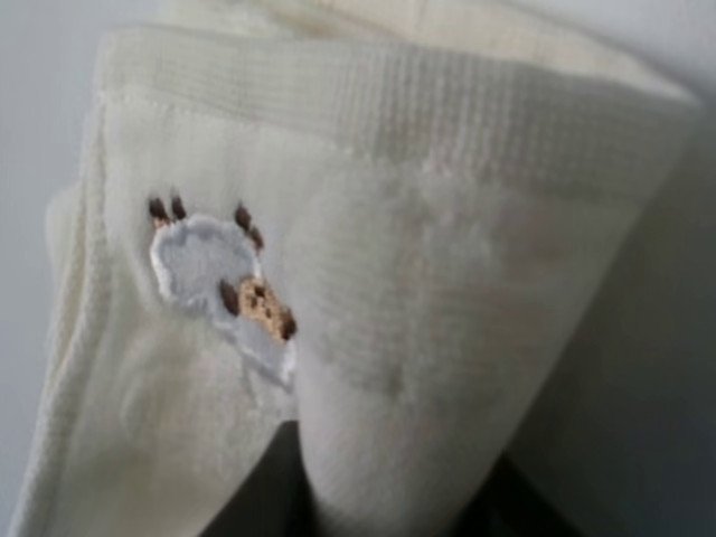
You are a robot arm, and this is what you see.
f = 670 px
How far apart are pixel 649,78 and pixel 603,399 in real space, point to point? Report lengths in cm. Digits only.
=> 4.5
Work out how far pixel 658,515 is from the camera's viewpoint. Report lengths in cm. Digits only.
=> 9.5
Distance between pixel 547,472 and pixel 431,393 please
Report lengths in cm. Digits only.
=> 3.7
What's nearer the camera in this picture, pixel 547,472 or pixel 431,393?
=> pixel 431,393
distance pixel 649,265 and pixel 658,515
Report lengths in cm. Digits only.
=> 3.5
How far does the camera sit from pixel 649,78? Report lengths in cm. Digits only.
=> 9.1
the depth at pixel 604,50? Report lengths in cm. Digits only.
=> 9.5
